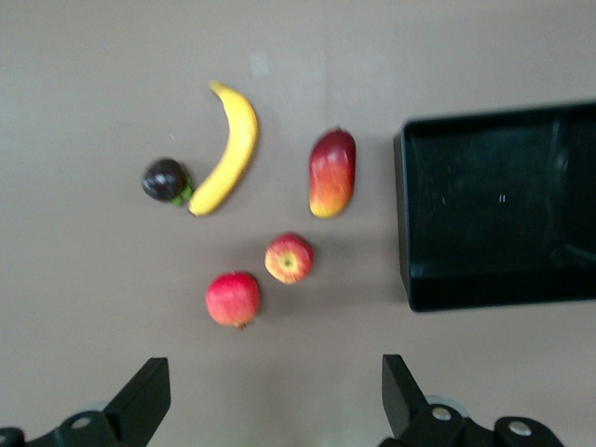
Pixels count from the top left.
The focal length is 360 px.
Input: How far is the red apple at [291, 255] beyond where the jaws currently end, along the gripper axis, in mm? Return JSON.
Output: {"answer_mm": 334}
